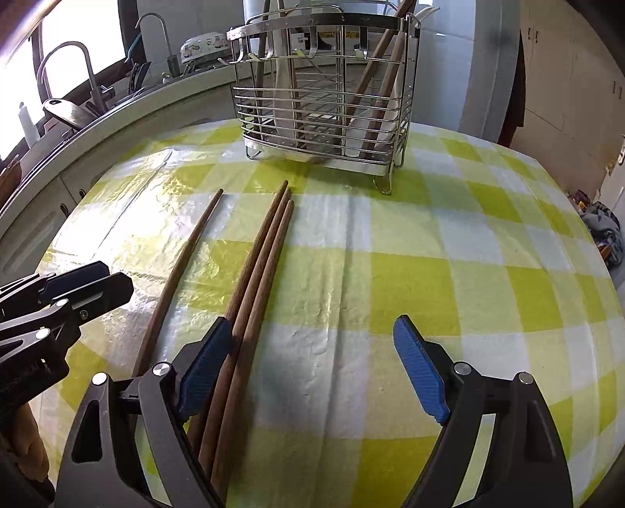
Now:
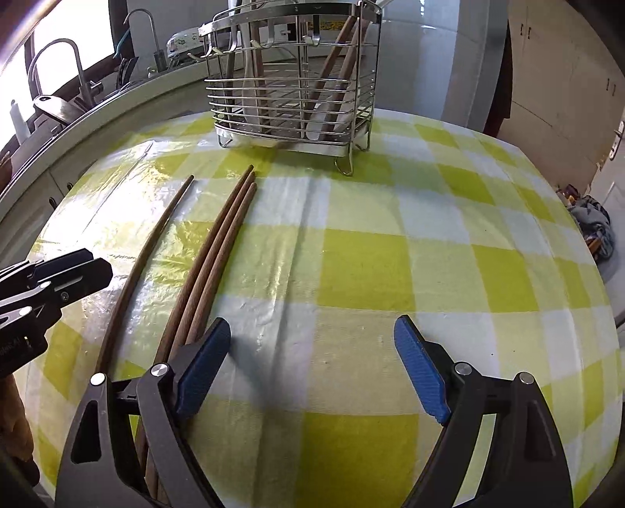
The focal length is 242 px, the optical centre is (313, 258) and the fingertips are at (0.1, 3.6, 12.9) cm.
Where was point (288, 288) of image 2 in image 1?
[340, 315]
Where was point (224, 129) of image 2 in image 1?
[252, 140]
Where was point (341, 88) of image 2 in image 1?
[381, 106]
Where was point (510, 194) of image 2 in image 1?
[533, 210]
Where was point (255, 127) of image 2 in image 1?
[290, 141]
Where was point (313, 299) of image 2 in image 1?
[365, 326]
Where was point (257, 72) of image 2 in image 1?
[292, 82]
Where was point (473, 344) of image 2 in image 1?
[508, 363]
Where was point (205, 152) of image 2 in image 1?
[231, 163]
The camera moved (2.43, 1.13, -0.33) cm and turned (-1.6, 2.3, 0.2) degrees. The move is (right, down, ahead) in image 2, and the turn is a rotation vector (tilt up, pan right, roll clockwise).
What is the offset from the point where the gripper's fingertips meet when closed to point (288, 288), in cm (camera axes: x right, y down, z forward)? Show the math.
Match in image 1: (340, 315)
Lens distortion: small
With the camera's turn undone = (340, 315) rotated by (1.6, -2.3, -0.2) degrees = (330, 308)
Parallax in x = 330 - 288 = 42 px
Pixels from centre = 330 - 313 = 17 px
Depth = (focal length * move right - pixels from centre * move ahead) / parallax = (242 * 2.43 - 17 * (-0.33)) / 42 = (588.06 - (-5.61)) / 42 = 593.67 / 42 = 14.1 cm
Right of the camera = (x - centre x) * depth / focal length = (288 - 313) * 14.1 / 242 = -1.5 cm
Down from the camera = (y - centre y) * depth / focal length = (288 - 258) * 14.1 / 242 = 1.7 cm
From the fingertips = (right, down, depth) - fingertips = (-1.5, 1.7, 14.1) - (0.1, 3.6, 12.9) = (-1.6, -1.9, 1.2) cm
Between the fingers? no
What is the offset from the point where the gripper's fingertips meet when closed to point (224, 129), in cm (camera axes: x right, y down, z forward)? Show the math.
Match in image 1: (252, 140)
Lens distortion: too large to triangulate
Depth ≈ 21.3 cm
Right of the camera ≈ -9.4 cm
Down from the camera ≈ -13.4 cm
From the fingertips = (right, down, depth) - fingertips = (-9.4, -13.4, 21.3) - (0.1, 3.6, 12.9) = (-9.5, -17.0, 8.4) cm
Between the fingers? no
